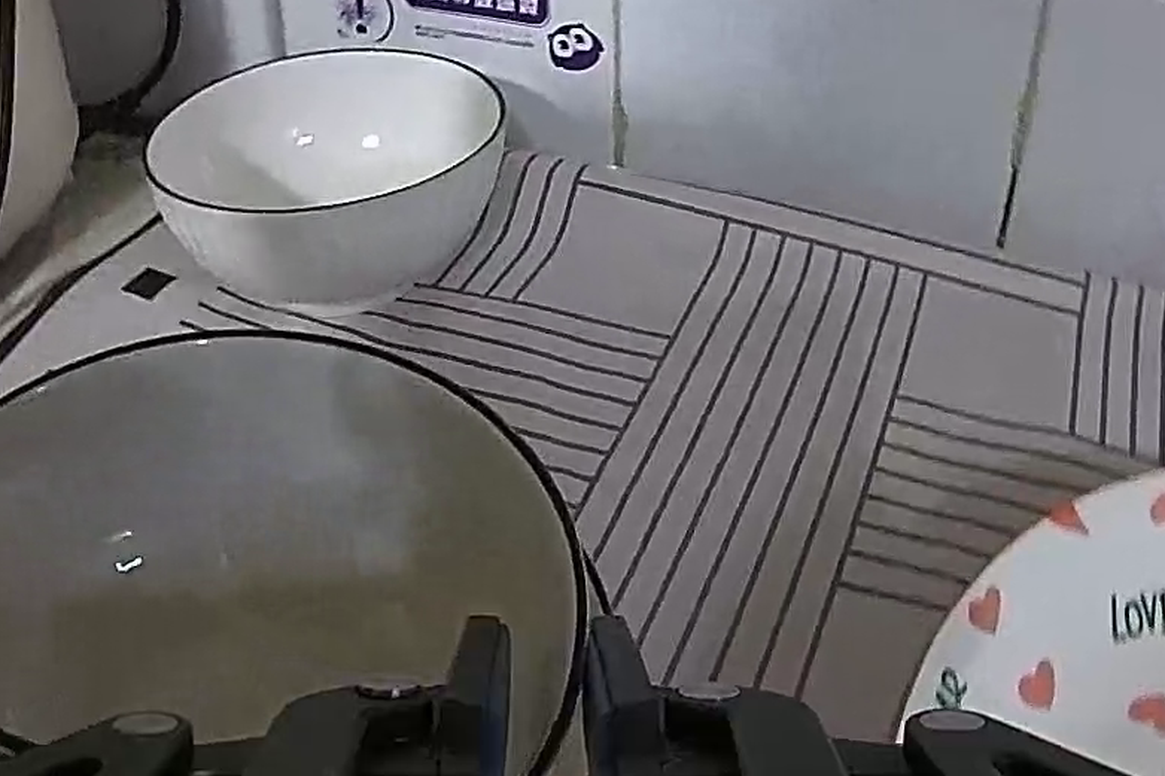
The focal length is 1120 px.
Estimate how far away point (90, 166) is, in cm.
46.0
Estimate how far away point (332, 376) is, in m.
0.18
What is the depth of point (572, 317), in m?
0.36
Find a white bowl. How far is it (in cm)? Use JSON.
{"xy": [340, 172], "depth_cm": 40.0}
